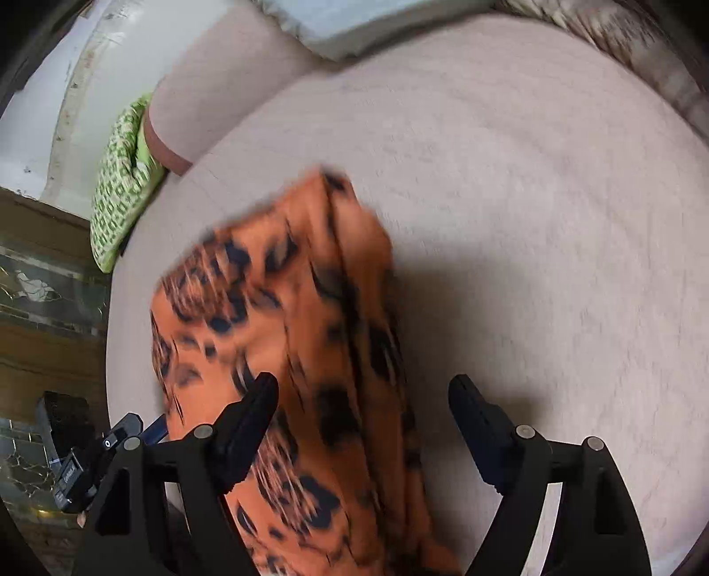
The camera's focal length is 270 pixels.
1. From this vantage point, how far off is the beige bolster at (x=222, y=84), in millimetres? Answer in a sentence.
The depth of the beige bolster at (x=222, y=84) is 329 mm.
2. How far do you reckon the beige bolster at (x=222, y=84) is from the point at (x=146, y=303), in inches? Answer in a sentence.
The straight-line distance between the beige bolster at (x=222, y=84) and the point at (x=146, y=303) is 16.7 in.
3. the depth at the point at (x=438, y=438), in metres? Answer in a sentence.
The depth of the point at (x=438, y=438) is 0.119 m.
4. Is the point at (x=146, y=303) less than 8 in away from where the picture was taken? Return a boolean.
false
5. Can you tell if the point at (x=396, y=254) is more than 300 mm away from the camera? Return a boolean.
false
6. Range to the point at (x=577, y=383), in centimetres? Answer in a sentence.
Relative to the camera, the point at (x=577, y=383) sits at a depth of 8.9 cm.
